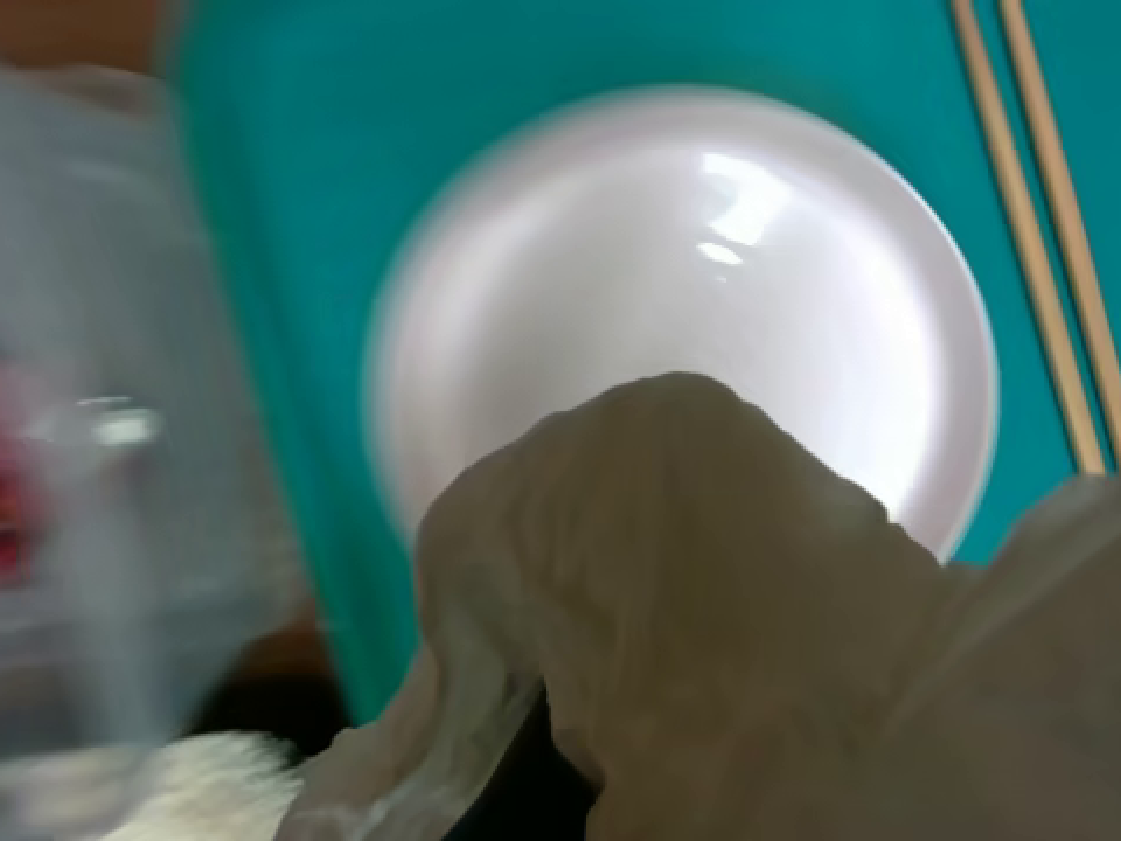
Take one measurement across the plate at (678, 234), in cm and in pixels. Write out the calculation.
Real size ≈ 18.0 cm
Edge pixels: (383, 301), (990, 331)
Size in pixels = sqrt((990 - 383)^2 + (331 - 301)^2) = 608 px
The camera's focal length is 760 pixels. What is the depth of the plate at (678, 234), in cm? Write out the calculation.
Depth = focal length * real size / size in pixels = 760 * 18.0 / 608 = 22.5 cm
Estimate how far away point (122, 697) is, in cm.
27.8
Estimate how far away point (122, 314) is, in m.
0.237
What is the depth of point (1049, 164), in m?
0.213
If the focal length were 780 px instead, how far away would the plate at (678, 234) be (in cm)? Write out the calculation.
Depth = focal length * real size / size in pixels = 780 * 18.0 / 608 = 23.1 cm
